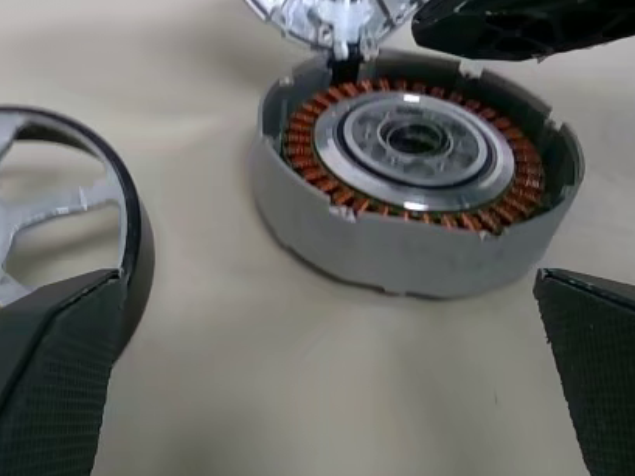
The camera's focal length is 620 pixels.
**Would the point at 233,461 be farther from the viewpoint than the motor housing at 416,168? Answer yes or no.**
No.

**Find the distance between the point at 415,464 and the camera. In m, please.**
0.130 m.

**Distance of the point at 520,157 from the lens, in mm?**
182 mm.

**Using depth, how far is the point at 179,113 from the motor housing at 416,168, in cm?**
9.2 cm.

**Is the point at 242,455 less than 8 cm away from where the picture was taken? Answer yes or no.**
No.

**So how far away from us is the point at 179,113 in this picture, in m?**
0.216 m.

